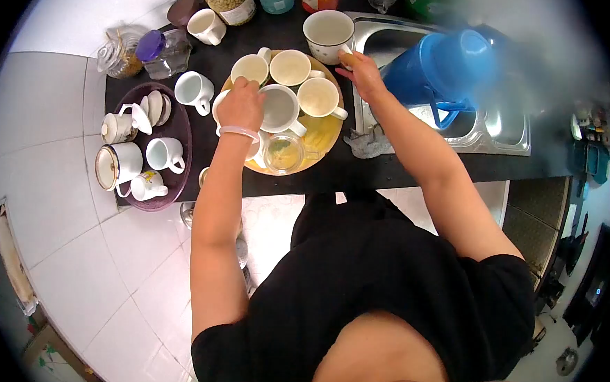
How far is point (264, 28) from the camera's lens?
0.533m

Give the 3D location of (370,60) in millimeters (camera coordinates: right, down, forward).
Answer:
(124, -247, 336)

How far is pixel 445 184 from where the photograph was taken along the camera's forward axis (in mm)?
254

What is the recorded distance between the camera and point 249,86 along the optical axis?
0.322 m

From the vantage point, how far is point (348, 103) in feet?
1.522

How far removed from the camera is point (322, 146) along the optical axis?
1.585ft

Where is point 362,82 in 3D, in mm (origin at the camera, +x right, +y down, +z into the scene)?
(102, -192, 333)

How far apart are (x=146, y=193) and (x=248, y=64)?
41.2cm

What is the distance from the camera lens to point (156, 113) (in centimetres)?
44.1

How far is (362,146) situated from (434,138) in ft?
0.626

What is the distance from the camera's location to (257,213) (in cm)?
131.7

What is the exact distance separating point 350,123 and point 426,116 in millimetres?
325

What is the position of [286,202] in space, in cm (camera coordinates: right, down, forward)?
(-11.0, 6.8, 130.0)

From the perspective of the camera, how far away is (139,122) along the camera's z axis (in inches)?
16.25

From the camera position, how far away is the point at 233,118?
0.320 m
